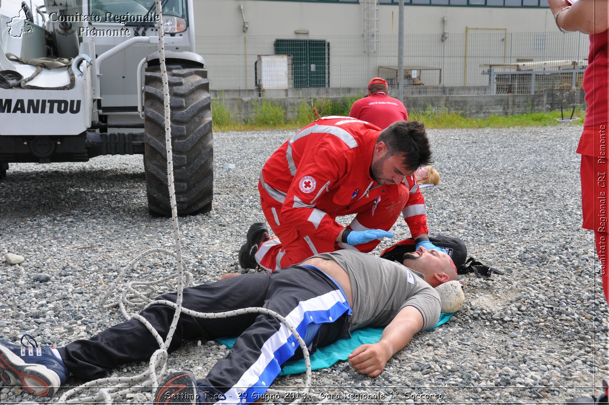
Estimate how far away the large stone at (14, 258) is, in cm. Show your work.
Edges: (4, 255), (24, 260)
True size ≈ 13.0 cm
Size in the image = √((24 − 4)² + (260 − 255)²) = 21 px
Focal length ≈ 520 px
Distance = focal length × true size ÷ size in the image = 520 × 13.0 ÷ 21 = 321.9 cm
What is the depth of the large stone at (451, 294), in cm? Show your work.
Edges: (446, 281), (455, 312)
True size ≈ 16.2 cm
Size in the image = √((455 − 446)² + (312 − 281)²) = 32 px
Distance = focal length × true size ÷ size in the image = 520 × 16.2 ÷ 32 = 263.2 cm
